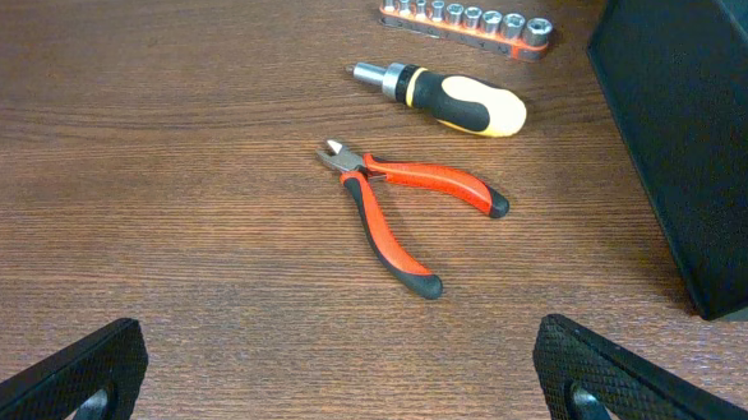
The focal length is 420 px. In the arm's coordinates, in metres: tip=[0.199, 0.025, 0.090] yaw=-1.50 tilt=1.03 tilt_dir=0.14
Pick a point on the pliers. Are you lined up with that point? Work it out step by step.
Pliers: at (439, 178)
Going straight down, the gripper lands at: (368, 396)
Gap right in the picture ≈ 0.042 m
Gap up in the picture ≈ 0.104 m
Picture right, in the arm's axes = (cos(yaw), sin(yaw)) = (cos(-1.50), sin(-1.50)) = (0.071, -0.997)
Picture up, in the arm's axes = (-sin(yaw), cos(yaw)) = (0.997, 0.071)
Move = gap right × picture right + gap up × picture up = 0.042 × (0.071, -0.997) + 0.104 × (0.997, 0.071) = (0.107, -0.034) m
New position = tip + move = (0.199, 0.025) + (0.107, -0.034) = (0.306, -0.009) m
Distance to move = √(0.107² + (-0.034)²) = 0.112 m
Lined up (within 0.02 m)? 0.112 ≥ 0.02, so no
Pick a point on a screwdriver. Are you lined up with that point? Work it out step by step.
Screwdriver: at (467, 104)
Going straight down, the gripper lands at: (368, 396)
Gap right in the picture ≈ 0.061 m
Gap up in the picture ≈ 0.142 m
Picture right, in the arm's axes = (cos(yaw), sin(yaw)) = (cos(-1.50), sin(-1.50)) = (0.071, -0.997)
Picture up, in the arm's axes = (-sin(yaw), cos(yaw)) = (0.997, 0.071)
Move = gap right × picture right + gap up × picture up = 0.061 × (0.071, -0.997) + 0.142 × (0.997, 0.071) = (0.146, -0.051) m
New position = tip + move = (0.199, 0.025) + (0.146, -0.051) = (0.345, -0.026) m
Distance to move = √(0.146² + (-0.051)²) = 0.155 m
Lined up (within 0.02 m)? 0.155 ≥ 0.02, so no
